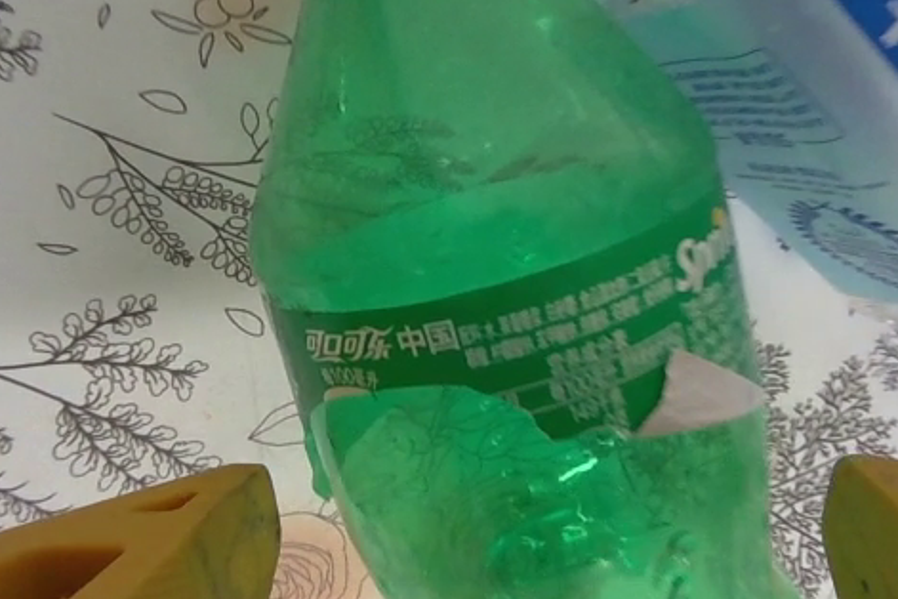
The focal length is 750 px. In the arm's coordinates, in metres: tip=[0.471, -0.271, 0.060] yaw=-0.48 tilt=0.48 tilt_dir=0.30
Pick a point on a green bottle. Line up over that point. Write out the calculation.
Green bottle: pixel (489, 277)
Spot straight below the gripper: (550, 497)
Gap right in the picture ≈ -0.011 m
Gap up in the picture ≈ 0.032 m
Picture right, in the arm's axes = (cos(yaw), sin(yaw)) = (cos(-0.48), sin(-0.48)) = (0.887, -0.462)
Picture up, in the arm's axes = (-sin(yaw), cos(yaw)) = (0.462, 0.887)
Move = gap right · picture right + gap up · picture up = -0.011 · (0.887, -0.462) + 0.032 · (0.462, 0.887) = (0.005, 0.033) m
Target = tip + move = (0.471, -0.271) + (0.005, 0.033) = (0.476, -0.238) m
Distance to move = √(0.005² + 0.033²) = 0.033 m
Lined up before the move (within 0.02 m)? 0.033 ≥ 0.02, so no
